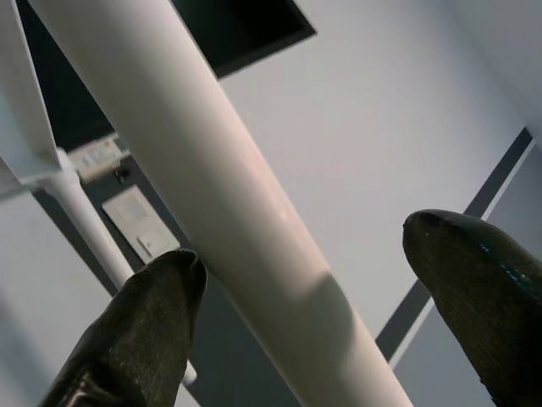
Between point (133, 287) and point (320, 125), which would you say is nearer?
point (133, 287)

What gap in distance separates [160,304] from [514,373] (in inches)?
2.66

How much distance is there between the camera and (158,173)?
0.271ft

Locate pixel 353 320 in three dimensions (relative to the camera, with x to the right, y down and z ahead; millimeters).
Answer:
(22, 33, 94)

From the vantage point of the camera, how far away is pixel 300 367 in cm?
8.8

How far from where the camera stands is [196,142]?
0.079 m

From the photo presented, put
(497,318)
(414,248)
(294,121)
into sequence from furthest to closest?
(294,121), (414,248), (497,318)

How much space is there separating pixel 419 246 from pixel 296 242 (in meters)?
0.032

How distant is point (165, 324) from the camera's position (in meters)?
0.072

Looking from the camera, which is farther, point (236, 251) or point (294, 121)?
point (294, 121)

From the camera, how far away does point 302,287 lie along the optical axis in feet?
0.283

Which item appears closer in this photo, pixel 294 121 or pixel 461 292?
pixel 461 292

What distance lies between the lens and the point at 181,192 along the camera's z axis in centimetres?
8.2

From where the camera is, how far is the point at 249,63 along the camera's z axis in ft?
2.705

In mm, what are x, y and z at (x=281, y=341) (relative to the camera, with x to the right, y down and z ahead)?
(3, 36, 87)

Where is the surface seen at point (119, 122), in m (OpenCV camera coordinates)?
(-0.035, -0.018, 0.080)

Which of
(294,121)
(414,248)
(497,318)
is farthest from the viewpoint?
(294,121)

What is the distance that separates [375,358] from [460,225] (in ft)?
0.146

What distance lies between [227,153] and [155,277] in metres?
0.033

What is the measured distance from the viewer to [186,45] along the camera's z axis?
82 mm

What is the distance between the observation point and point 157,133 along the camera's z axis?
0.077 metres

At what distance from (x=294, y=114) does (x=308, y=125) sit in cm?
4.3
